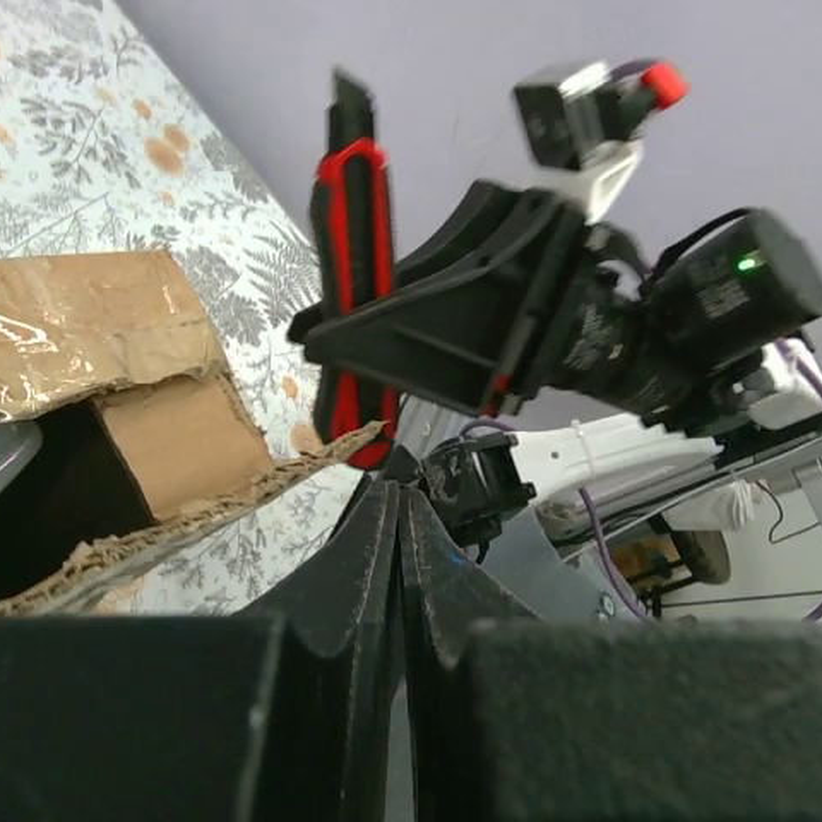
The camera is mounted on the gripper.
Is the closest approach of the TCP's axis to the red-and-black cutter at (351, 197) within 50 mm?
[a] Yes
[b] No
a
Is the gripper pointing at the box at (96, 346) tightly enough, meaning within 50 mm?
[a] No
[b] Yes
a
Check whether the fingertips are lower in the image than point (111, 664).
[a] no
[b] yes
a
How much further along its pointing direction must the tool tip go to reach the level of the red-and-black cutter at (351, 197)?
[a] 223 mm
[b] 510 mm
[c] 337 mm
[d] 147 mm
d
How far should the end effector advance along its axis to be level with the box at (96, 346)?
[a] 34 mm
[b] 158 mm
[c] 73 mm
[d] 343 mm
c
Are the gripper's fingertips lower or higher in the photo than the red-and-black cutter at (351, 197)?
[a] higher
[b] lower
b
